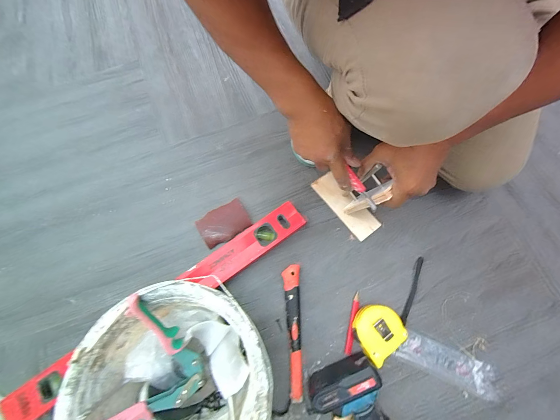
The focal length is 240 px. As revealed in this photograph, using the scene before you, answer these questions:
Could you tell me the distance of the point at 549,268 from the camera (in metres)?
0.468

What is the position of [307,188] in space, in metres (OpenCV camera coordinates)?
(0.061, -0.047, 0.535)

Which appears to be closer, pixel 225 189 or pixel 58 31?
pixel 225 189

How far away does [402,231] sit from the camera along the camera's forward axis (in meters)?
0.498

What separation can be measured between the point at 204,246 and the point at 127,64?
1.881ft

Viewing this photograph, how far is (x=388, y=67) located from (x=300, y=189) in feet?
1.141

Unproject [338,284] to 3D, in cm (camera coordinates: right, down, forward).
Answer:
(11.4, 14.4, 47.2)

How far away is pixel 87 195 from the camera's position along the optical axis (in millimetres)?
551

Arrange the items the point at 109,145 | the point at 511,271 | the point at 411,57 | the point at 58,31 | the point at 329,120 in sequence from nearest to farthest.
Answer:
1. the point at 411,57
2. the point at 329,120
3. the point at 511,271
4. the point at 109,145
5. the point at 58,31

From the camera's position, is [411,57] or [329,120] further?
[329,120]

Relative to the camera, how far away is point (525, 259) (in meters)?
0.476

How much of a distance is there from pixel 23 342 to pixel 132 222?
276 millimetres

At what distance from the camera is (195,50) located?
68.4 centimetres

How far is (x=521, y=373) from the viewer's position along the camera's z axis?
417mm

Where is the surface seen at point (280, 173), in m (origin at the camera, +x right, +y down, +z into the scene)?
(0.002, -0.083, 0.551)

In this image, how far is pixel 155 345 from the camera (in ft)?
1.153

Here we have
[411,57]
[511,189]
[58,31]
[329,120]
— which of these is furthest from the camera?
[58,31]

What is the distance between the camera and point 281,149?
56.9 cm

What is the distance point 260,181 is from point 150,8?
2.293ft

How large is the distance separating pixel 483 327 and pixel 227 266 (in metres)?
0.479

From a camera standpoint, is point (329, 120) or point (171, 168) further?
point (171, 168)

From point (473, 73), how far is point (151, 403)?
49.9 centimetres

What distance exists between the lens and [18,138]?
24.67 inches
